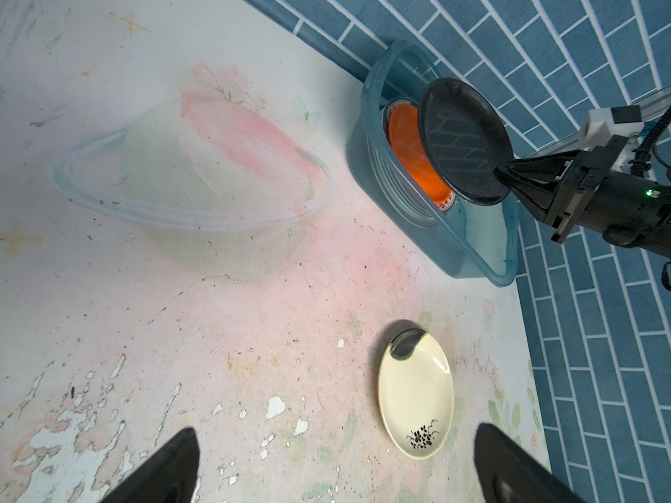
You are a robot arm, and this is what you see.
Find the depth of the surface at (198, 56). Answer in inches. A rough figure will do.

approximately 13 inches

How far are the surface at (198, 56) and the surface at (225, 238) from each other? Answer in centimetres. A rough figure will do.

approximately 19 centimetres

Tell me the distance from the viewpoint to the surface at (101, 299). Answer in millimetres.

approximately 213 millimetres

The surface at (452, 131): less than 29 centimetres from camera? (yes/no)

no

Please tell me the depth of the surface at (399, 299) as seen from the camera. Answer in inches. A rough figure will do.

approximately 16 inches

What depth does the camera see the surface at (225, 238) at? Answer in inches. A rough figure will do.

approximately 11 inches

